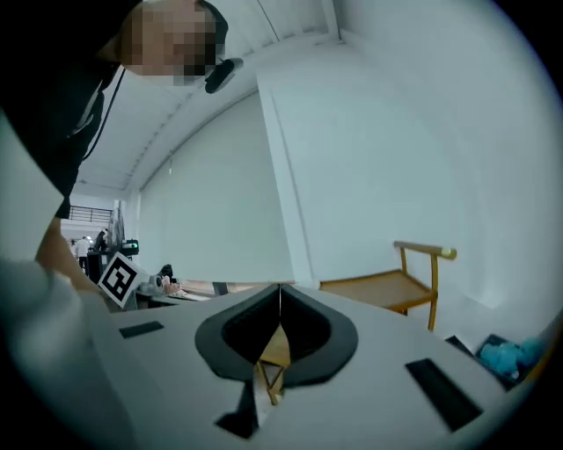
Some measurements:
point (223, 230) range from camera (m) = 1.08
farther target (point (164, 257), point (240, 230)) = point (164, 257)
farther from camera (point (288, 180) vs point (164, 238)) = point (164, 238)
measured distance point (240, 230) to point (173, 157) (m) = 1.81
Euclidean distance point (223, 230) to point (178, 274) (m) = 1.08
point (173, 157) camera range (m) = 1.60
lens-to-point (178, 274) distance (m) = 1.38
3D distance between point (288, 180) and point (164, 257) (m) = 2.08
